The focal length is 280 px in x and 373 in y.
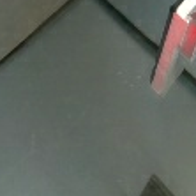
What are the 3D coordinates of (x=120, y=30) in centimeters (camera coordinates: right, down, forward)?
(3.1, -6.9, 37.9)

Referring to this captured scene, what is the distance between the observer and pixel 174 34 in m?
0.112

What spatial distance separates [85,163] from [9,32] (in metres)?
0.157

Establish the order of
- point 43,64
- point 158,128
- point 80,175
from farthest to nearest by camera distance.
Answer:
point 43,64
point 158,128
point 80,175

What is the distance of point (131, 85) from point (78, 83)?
6.5cm

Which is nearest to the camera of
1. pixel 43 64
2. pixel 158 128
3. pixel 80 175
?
pixel 80 175

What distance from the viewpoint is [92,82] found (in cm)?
34.3

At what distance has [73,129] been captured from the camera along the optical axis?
1.039ft

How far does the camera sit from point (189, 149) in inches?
12.42

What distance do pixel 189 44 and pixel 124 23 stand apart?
0.913 feet

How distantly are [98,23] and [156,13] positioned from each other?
7.9 centimetres

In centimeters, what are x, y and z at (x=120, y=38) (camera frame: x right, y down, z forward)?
(3.1, -6.1, 37.4)

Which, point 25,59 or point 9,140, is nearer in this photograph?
point 9,140

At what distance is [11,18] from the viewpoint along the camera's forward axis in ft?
1.121

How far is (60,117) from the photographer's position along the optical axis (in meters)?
0.322

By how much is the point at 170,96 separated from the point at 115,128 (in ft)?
0.247

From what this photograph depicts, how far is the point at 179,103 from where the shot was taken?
0.338 metres

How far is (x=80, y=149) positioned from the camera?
308 millimetres

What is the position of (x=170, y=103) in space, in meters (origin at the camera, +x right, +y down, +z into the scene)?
(0.086, 0.004, 0.338)

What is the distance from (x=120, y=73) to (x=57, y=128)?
0.315ft

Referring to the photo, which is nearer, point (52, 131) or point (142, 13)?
point (52, 131)

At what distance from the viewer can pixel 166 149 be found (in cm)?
31.4

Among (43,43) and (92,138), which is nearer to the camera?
(92,138)
